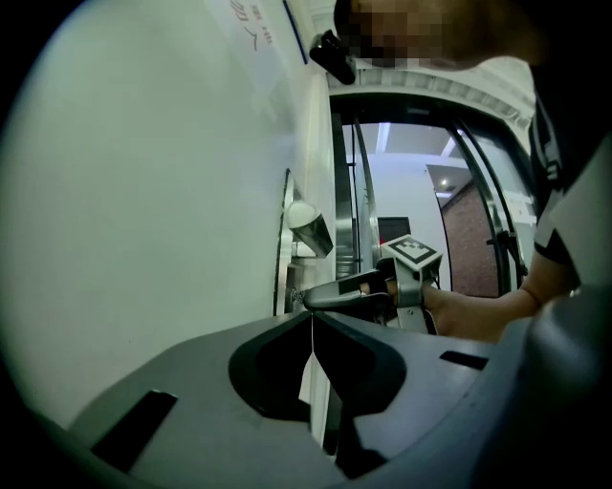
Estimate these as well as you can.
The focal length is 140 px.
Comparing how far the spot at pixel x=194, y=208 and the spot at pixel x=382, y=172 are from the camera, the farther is the spot at pixel x=382, y=172.
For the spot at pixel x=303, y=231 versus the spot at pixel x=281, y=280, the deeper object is the spot at pixel x=281, y=280.
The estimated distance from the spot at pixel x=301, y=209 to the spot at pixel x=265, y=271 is 4.0 in.
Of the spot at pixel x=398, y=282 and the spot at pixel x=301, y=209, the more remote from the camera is the spot at pixel x=398, y=282.
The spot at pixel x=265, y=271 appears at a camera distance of 6.6 in.
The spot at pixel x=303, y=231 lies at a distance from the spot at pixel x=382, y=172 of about 157.9 in.
